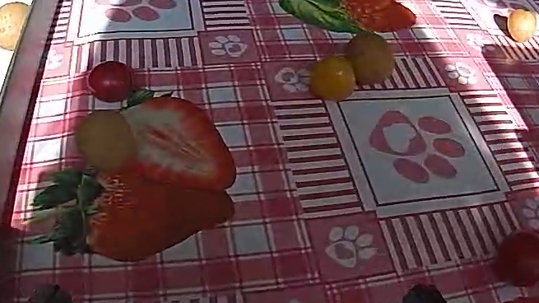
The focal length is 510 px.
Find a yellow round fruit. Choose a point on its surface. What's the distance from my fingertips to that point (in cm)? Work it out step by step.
Where the fingertips would meet: pixel (235, 287), depth ≈ 13.1 cm
Yellow round fruit: pixel (370, 58), depth ≈ 23.6 cm
Ahead = object depth − fingertip depth = 23.6 − 13.1 = 10.5 cm
Right of the fingertips ≈ 6.5 cm
Down from the fingertips ≈ -8.1 cm
Straight-line distance = √(ahead² + right² + down²) = √(10.5² + 6.5² + (-8.1)²) = 14.8 cm
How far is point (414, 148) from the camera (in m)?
0.224
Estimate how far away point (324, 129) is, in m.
0.228
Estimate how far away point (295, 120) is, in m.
0.230
